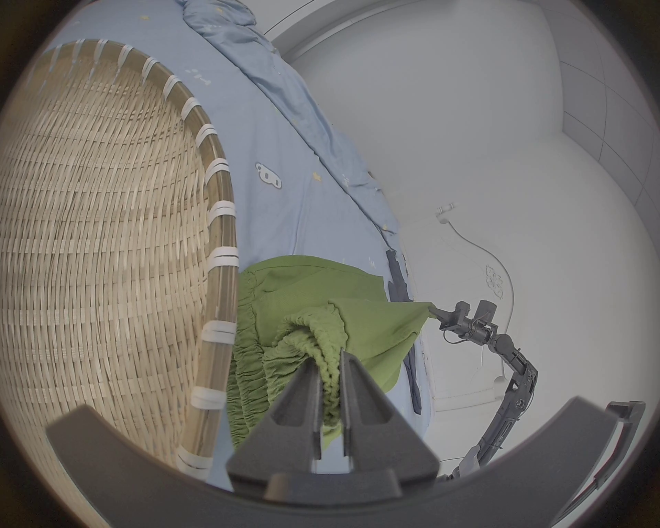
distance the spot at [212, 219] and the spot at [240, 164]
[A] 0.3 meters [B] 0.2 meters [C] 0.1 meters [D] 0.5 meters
B

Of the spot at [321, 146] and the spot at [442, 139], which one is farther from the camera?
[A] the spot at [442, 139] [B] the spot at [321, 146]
A

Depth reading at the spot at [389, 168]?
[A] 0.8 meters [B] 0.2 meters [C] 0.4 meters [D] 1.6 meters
D

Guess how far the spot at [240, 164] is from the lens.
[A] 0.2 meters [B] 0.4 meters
A

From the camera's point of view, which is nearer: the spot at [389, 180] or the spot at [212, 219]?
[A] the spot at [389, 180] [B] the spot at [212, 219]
B

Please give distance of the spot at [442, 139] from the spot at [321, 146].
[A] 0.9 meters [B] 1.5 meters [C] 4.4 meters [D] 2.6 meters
B

